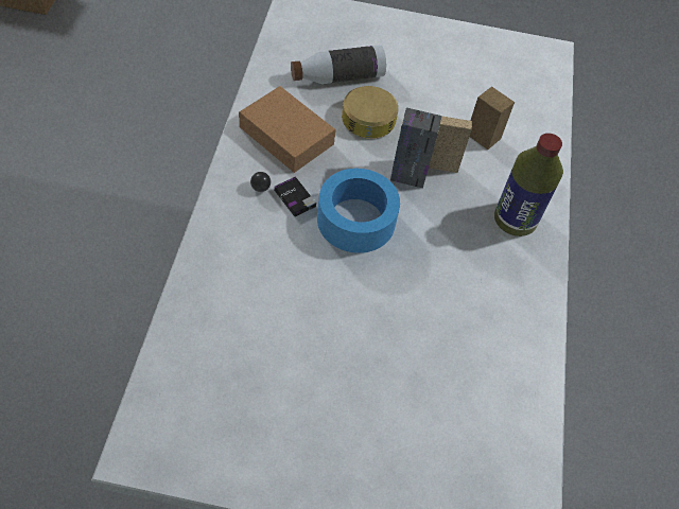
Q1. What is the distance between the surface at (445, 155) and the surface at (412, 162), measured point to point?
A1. 63 millimeters

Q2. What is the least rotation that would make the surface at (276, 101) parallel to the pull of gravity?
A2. 90 deg

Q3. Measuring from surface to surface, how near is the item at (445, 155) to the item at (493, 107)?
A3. 57 millimeters

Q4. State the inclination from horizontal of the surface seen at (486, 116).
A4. 90 deg

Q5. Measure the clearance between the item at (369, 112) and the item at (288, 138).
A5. 35 millimeters

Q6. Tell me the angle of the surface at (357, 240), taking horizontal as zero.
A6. 90 deg

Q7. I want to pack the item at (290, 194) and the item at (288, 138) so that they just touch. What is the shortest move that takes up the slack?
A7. 14 millimeters

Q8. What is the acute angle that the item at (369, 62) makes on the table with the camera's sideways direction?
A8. 14 deg

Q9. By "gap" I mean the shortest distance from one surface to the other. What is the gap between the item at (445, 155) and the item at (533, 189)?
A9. 80 millimeters

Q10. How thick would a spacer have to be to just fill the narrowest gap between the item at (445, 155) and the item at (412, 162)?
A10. 5 millimeters

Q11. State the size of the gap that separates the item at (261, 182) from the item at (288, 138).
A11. 41 millimeters

